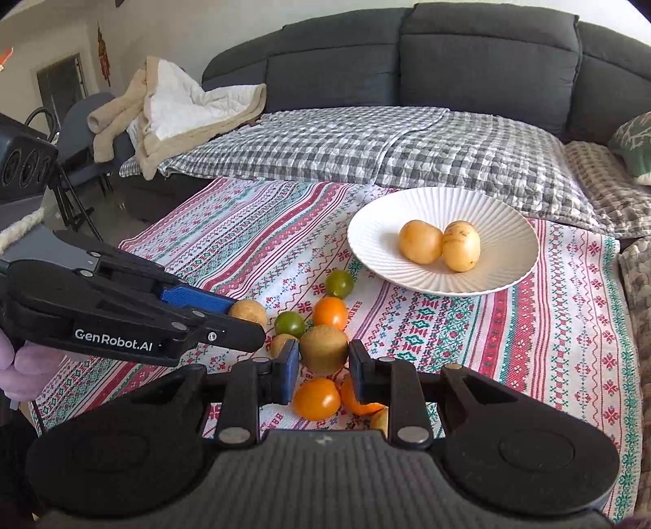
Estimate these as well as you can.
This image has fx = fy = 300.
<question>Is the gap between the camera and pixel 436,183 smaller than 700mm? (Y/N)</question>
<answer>Y</answer>
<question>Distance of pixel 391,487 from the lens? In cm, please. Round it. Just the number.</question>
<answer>4</answer>
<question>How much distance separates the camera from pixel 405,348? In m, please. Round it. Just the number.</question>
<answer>0.25</answer>
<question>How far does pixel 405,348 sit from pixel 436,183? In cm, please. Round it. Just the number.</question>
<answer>29</answer>
